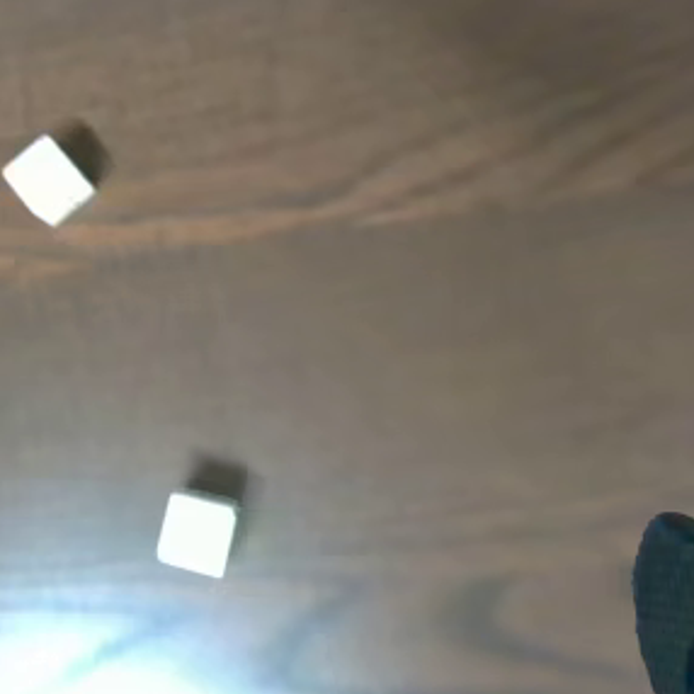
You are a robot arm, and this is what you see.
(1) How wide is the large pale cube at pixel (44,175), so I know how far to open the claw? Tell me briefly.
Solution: The true width of the large pale cube at pixel (44,175) is 0.041 metres.
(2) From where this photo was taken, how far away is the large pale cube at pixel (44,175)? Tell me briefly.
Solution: The camera is separated from the large pale cube at pixel (44,175) by 0.403 metres.
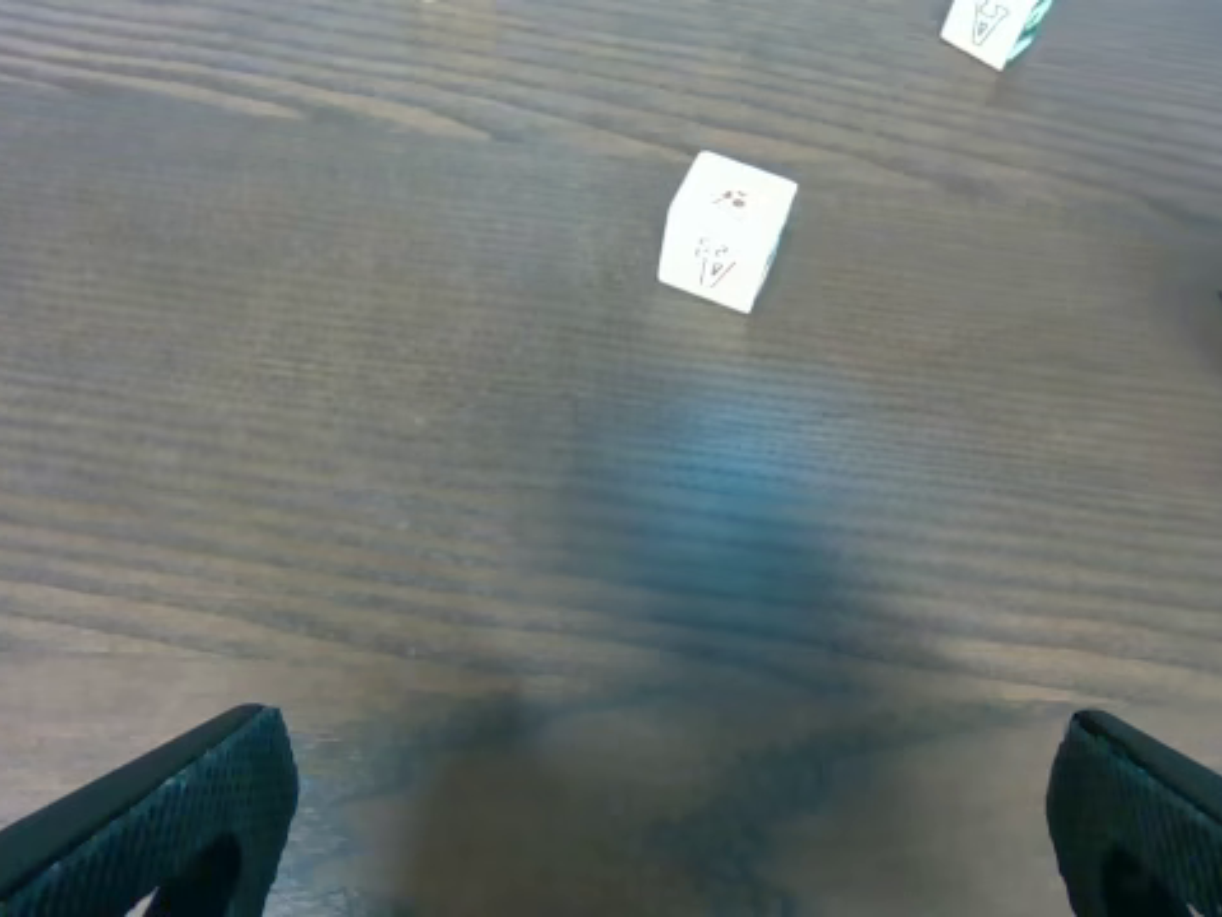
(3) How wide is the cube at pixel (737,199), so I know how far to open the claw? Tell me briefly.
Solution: The true width of the cube at pixel (737,199) is 0.031 metres.
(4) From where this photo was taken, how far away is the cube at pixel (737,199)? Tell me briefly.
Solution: The camera is separated from the cube at pixel (737,199) by 0.232 metres.
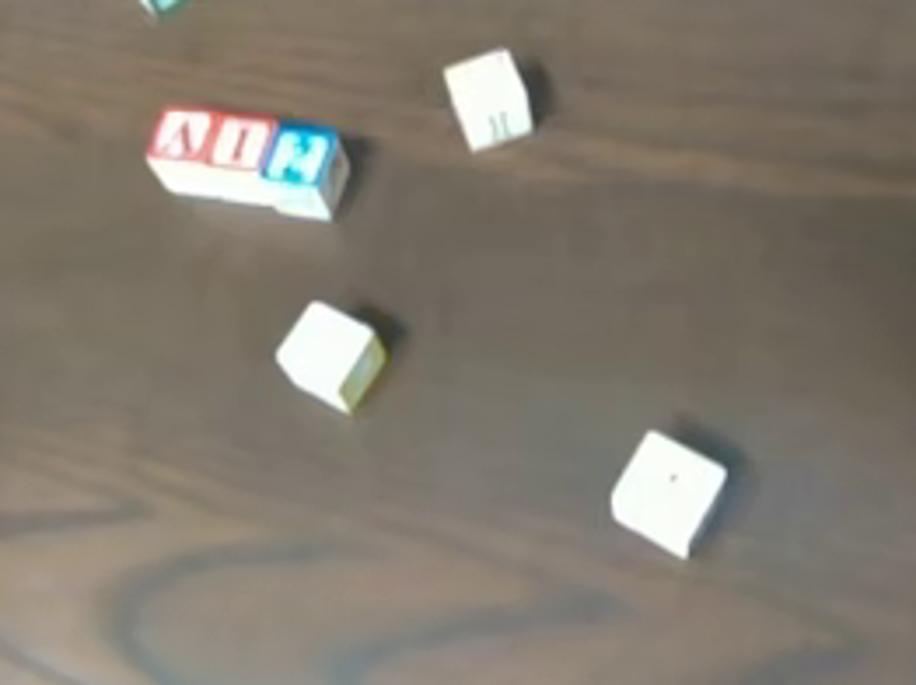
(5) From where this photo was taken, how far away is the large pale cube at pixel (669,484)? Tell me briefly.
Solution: The camera is separated from the large pale cube at pixel (669,484) by 0.407 metres.
